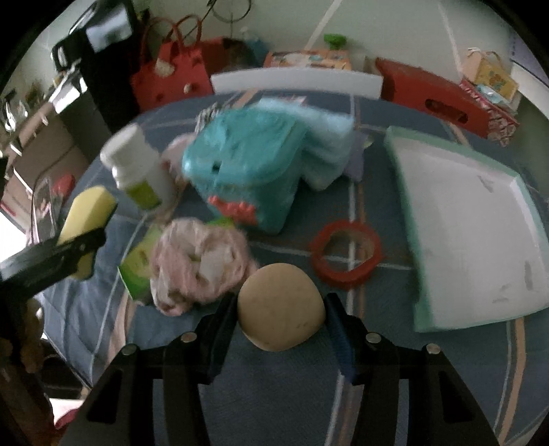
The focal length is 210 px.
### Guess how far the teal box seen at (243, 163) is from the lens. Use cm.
Roughly 11.9 centimeters from the viewpoint.

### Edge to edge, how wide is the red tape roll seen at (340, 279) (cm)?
I'd put it at 5.1 centimeters.

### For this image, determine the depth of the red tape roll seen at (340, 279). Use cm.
14.8 centimeters from the camera.

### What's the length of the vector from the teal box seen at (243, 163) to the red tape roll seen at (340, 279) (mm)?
About 104 millimeters, straight-line.

